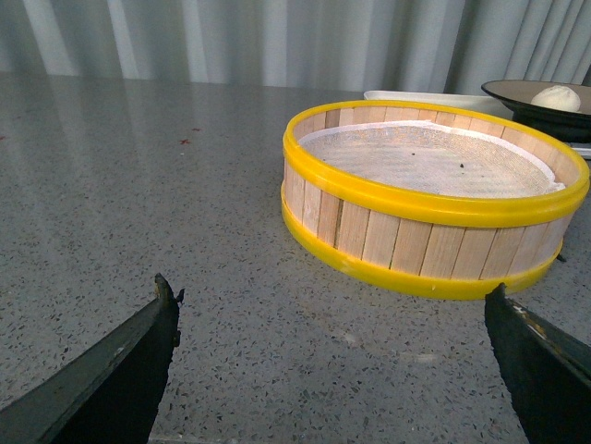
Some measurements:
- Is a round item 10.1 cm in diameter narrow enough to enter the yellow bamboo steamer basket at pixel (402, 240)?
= yes
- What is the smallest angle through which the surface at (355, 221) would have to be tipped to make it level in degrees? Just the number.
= 88
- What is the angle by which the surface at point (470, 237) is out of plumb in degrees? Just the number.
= 1
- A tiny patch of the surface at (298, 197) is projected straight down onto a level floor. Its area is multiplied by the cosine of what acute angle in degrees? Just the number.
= 88
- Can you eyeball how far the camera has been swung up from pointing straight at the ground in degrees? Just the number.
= 59
